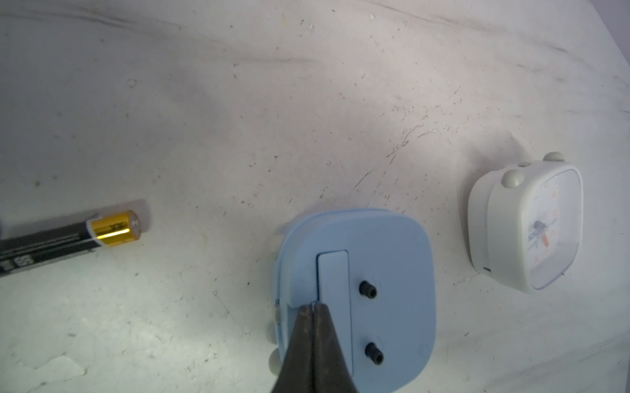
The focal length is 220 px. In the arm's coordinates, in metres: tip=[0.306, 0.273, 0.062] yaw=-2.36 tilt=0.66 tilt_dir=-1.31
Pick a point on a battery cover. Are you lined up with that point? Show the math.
Battery cover: at (333, 272)
Where the gripper would land if lowered straight down: (286, 286)
Offset right in the image ≈ 0.011 m
Offset up in the image ≈ 0.016 m
Image right, in the arm's axes = (cos(yaw), sin(yaw)) = (cos(-2.36), sin(-2.36)) = (-0.710, -0.704)
Image up, in the arm's axes = (-sin(yaw), cos(yaw)) = (0.704, -0.710)
Move = offset right × image right + offset up × image up = 0.011 × (-0.710, -0.704) + 0.016 × (0.704, -0.710) = (0.003, -0.019) m
New position = tip + move = (0.306, 0.273) + (0.003, -0.019) = (0.309, 0.254) m
Length of the move = √(0.003² + (-0.019)²) = 0.019 m
Lined up (within 0.02 m)? 0.019 < 0.02, so yes
